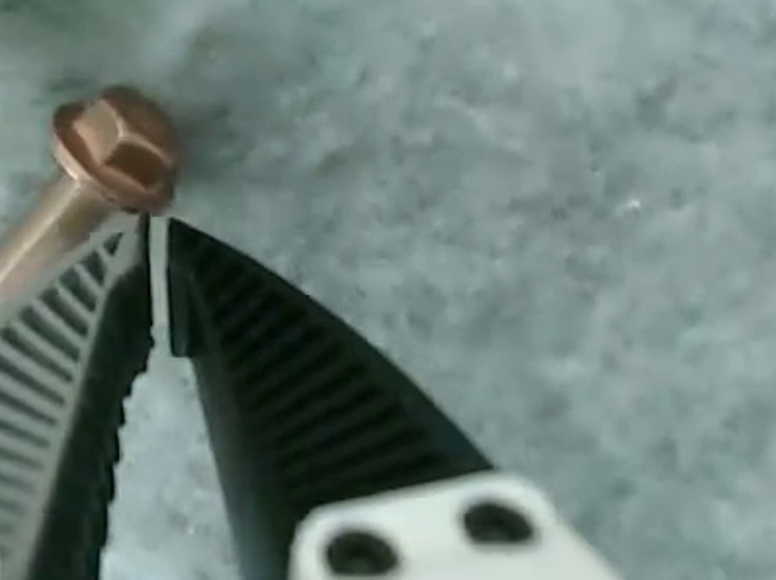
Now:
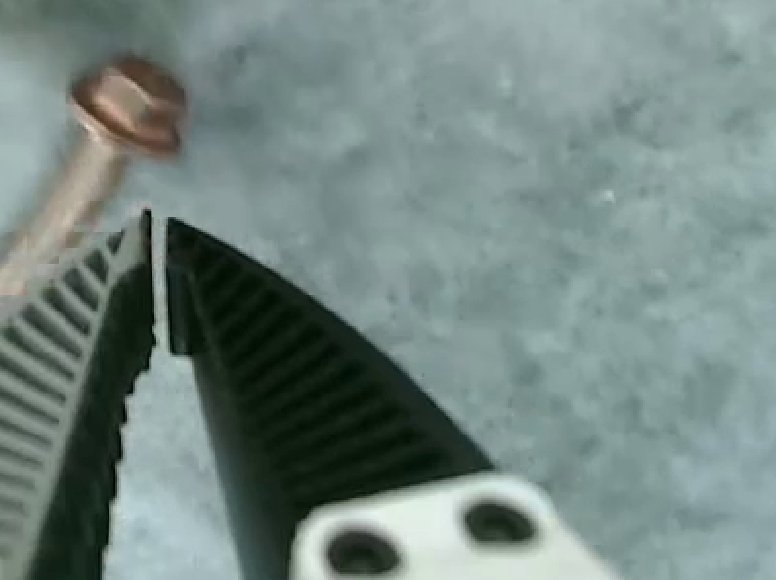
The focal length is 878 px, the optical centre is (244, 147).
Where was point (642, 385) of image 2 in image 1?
[676, 416]
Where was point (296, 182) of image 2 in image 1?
[270, 191]
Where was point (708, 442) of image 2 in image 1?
[754, 478]
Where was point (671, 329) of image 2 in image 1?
[709, 350]
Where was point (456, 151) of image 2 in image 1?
[454, 151]
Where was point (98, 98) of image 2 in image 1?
moved
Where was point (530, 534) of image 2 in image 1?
on the gripper
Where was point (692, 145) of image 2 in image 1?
[730, 137]
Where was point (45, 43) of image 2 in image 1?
out of view
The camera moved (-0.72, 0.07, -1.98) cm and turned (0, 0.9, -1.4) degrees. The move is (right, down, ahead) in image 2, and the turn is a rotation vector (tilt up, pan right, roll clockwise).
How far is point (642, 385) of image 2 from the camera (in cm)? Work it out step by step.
Same point in image 1: (676, 416)
Lens distortion: small
Corrected for the turn = (676, 416) rotated by (0, -0.9, 1.4) degrees = (652, 424)
Parallax in y = 424 - 385 = 39 px
Pixels from centre = 424 - 147 = 277 px
Depth = (focal length * move down - pixels from centre * move ahead) / parallax = (878 * 0.07 - 277 * (-1.98)) / 39 = (61.46 - (-548.46)) / 39 = 609.92 / 39 = 15.6 cm
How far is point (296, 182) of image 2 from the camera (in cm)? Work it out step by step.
Same point in image 1: (270, 191)
Lens distortion: small
Corrected for the turn = (270, 191) rotated by (0, -0.9, 1.4) degrees = (255, 191)
Parallax in x = 255 - 296 = -41 px
Pixels from centre = 255 - 244 = 11 px
Depth = (focal length * move right - pixels from centre * move ahead) / parallax = (878 * (-0.72) - 11 * (-1.98)) / (-41) = (-632.16 - (-21.78)) / (-41) = -610.38 / (-41) = 14.9 cm
